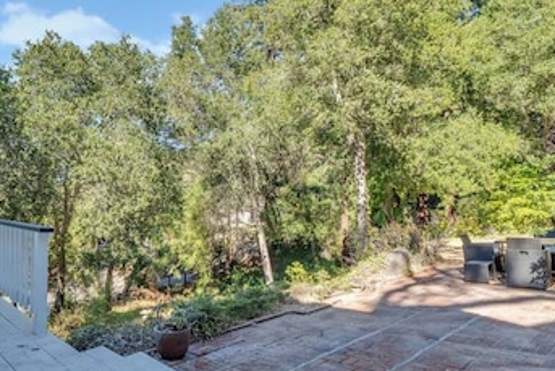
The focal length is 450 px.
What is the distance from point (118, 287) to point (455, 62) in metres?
10.8

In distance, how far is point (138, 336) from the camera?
429 cm

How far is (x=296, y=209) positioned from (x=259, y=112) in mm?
3273

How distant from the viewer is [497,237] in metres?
12.8

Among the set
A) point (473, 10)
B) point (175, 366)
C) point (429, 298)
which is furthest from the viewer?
point (473, 10)

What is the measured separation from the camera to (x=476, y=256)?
871 cm

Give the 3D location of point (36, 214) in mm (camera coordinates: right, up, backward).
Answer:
(-5348, -644, -9108)

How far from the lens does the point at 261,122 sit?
1153cm

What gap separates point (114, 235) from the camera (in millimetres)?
10174

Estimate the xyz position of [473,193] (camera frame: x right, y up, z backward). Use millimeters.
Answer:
(4999, -247, -12818)

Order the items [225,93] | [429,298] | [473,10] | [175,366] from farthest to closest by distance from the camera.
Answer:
[473,10] → [225,93] → [429,298] → [175,366]

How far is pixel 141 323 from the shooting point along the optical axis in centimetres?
518

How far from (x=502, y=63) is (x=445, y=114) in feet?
5.80

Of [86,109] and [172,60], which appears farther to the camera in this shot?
[172,60]

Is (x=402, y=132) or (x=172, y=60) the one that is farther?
(x=172, y=60)

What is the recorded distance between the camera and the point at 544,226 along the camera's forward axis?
1285 cm

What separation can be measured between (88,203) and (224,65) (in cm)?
717

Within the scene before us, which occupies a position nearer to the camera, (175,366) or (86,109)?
(175,366)

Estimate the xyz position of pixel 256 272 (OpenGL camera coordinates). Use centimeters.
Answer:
(-76, -282, -1428)

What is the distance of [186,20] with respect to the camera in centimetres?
1583

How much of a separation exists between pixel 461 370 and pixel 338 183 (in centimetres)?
897

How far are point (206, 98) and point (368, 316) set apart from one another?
28.5ft

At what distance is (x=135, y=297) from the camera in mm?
13220
